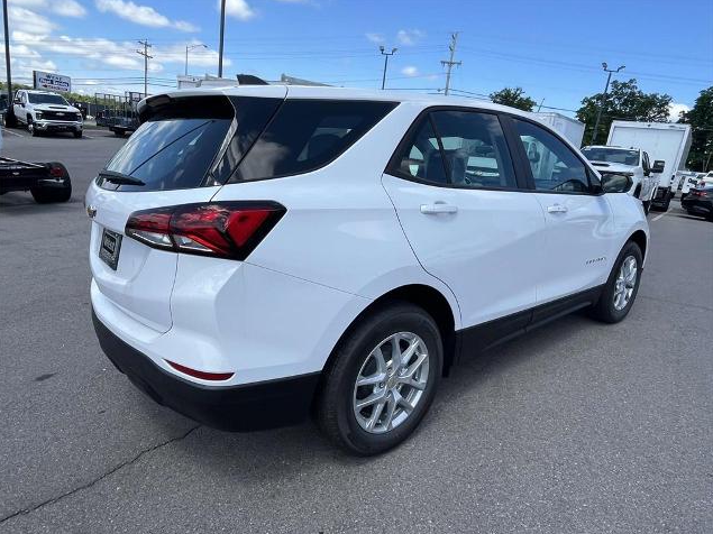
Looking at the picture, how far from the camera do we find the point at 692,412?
327 centimetres

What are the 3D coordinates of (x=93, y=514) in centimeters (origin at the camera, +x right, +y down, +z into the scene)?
(-110, 103, 216)

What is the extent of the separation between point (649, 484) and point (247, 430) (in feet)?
6.42

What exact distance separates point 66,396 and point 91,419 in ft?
1.11

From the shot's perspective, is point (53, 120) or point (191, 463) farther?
point (53, 120)

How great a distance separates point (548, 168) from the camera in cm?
364

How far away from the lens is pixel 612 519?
2.28 m

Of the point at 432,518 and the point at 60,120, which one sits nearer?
the point at 432,518

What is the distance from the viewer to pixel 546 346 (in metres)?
4.21

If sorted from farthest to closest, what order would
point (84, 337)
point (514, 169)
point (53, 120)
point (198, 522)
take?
point (53, 120), point (84, 337), point (514, 169), point (198, 522)

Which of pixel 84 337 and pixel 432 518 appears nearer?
pixel 432 518

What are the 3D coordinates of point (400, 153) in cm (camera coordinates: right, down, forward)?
(21, -54, 246)

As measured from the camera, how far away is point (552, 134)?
3748 mm

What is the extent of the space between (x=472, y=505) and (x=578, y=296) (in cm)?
224

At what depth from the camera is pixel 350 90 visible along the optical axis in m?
2.53

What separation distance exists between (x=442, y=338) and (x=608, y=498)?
1.09 m

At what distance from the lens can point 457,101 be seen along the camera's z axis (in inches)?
116

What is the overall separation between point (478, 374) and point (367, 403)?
54.6 inches

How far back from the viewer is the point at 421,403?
9.09 feet

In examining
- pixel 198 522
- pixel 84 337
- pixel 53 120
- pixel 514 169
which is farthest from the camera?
pixel 53 120

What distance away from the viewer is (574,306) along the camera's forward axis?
403cm

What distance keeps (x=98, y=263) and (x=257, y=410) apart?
1.18 meters

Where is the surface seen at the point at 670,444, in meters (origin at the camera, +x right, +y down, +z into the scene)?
(1.75, 0.99, 2.88)
